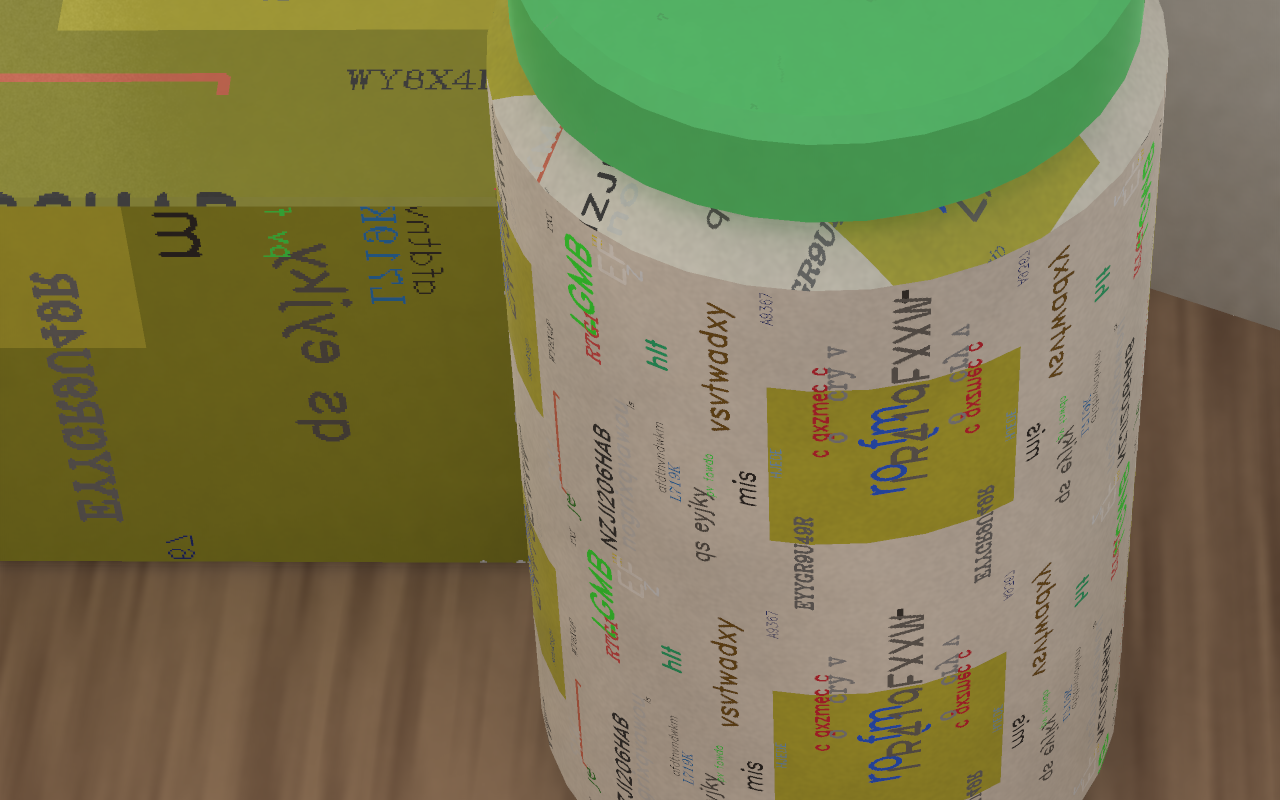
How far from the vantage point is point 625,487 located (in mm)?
463

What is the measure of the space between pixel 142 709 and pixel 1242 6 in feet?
0.552

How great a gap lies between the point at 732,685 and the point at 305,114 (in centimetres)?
9.3

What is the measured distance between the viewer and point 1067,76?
0.422 m

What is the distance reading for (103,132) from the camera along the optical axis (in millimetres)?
515

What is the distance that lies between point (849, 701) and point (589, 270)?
6.8 centimetres

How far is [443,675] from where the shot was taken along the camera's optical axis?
0.545 m

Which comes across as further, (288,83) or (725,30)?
(288,83)

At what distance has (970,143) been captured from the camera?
16.52 inches

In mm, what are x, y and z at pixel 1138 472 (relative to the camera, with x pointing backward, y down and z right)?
(-563, 10, 67)

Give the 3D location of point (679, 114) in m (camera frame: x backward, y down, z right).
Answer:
(-0.419, -0.028, 0.004)

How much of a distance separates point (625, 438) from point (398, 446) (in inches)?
3.43

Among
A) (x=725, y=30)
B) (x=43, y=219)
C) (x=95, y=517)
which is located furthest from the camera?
(x=95, y=517)

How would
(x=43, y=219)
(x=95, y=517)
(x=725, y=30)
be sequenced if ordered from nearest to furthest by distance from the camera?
(x=725, y=30)
(x=43, y=219)
(x=95, y=517)

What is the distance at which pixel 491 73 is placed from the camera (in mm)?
450

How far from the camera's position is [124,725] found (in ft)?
1.775

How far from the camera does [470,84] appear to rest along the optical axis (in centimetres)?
51.8

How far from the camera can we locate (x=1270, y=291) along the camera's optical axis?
575 mm

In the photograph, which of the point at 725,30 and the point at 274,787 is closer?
the point at 725,30

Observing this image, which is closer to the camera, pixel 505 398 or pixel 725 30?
pixel 725 30

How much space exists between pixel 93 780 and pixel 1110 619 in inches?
5.21

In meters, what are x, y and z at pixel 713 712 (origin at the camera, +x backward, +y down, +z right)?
(-0.484, 0.036, 0.008)

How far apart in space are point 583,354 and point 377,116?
7.4cm
